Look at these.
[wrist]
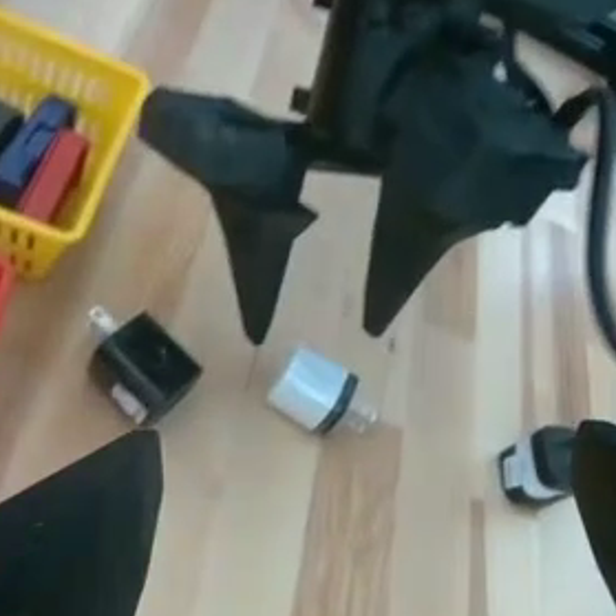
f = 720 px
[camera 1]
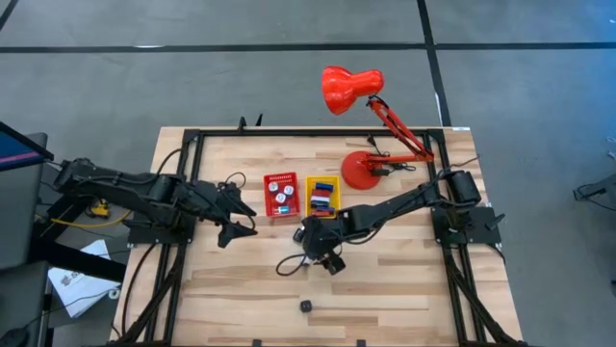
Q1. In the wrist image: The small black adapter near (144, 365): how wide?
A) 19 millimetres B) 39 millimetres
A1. B

